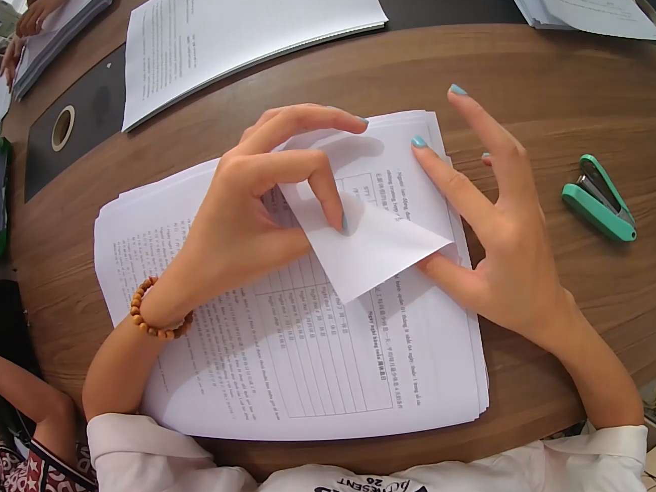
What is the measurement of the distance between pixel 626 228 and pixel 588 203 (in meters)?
0.054

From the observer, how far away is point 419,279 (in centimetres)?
18.6

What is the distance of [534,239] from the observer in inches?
5.78

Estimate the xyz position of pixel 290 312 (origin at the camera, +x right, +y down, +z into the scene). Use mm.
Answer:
(-25, 43, 201)

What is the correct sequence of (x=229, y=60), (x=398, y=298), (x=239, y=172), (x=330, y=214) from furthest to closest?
(x=229, y=60), (x=398, y=298), (x=330, y=214), (x=239, y=172)

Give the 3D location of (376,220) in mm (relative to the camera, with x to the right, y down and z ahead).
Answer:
(27, -14, 176)

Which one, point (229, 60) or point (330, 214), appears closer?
point (330, 214)

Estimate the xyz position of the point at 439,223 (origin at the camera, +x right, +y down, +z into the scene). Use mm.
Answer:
(70, -14, 186)

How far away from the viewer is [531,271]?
0.146 metres

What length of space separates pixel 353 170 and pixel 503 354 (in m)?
0.198

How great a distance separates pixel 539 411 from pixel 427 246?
226 millimetres

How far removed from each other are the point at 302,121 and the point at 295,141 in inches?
1.45

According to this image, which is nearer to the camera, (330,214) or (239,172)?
(239,172)

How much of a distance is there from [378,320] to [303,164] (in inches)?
4.14

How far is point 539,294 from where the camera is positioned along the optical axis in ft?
0.491

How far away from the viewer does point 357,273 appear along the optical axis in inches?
6.61

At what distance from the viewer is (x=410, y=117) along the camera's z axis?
18.9 centimetres

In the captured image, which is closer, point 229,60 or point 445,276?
point 445,276

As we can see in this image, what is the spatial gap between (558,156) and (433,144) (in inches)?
5.35

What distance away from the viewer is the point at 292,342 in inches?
7.94

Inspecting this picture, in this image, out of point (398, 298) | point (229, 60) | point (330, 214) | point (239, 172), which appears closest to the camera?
point (239, 172)

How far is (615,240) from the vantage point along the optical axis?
0.654ft

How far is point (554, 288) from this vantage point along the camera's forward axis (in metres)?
0.153
